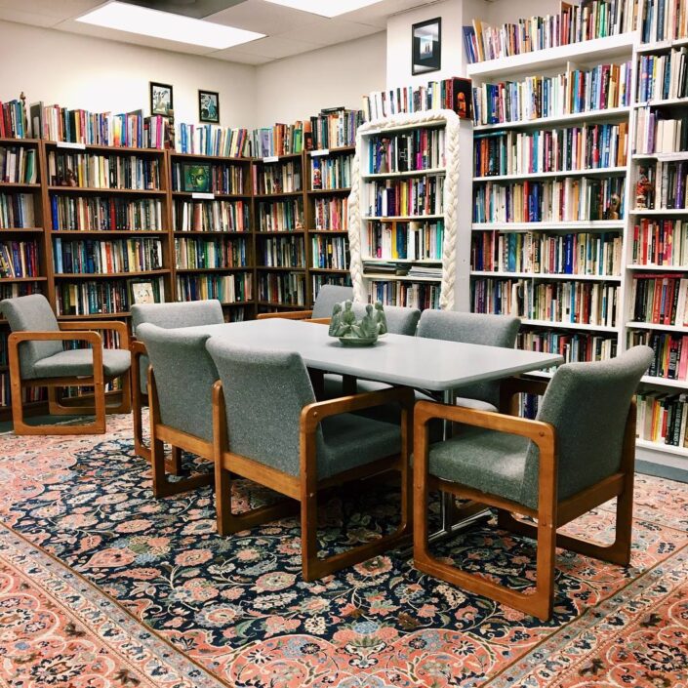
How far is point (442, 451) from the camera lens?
2.49 meters

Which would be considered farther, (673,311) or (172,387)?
(673,311)

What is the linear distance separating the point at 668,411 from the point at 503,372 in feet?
5.82

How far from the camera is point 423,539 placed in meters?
2.58

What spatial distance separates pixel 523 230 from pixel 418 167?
853 millimetres

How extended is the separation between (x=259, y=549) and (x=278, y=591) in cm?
35

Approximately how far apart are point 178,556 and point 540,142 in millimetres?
3124

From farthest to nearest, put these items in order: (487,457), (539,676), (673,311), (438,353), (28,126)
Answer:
1. (28,126)
2. (673,311)
3. (438,353)
4. (487,457)
5. (539,676)

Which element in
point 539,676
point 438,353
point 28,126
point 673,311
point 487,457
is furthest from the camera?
point 28,126

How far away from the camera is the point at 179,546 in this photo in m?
2.84

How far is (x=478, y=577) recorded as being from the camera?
2459 millimetres

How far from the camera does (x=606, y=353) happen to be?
4.18 meters

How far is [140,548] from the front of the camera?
282 cm

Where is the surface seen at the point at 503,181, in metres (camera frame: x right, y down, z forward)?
(1.03, -1.05, 4.64)

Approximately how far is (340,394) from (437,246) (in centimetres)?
159

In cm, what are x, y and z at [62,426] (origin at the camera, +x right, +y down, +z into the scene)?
(-177, 52, 453)

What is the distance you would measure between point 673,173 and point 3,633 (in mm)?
3628

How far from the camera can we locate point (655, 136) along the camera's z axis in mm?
3736

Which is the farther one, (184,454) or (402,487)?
(184,454)

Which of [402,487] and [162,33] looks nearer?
[402,487]

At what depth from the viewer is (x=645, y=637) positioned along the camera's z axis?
7.11 feet

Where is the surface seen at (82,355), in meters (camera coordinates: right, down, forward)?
(-1.71, 0.08, 4.70)

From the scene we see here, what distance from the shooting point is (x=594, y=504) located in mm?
2408
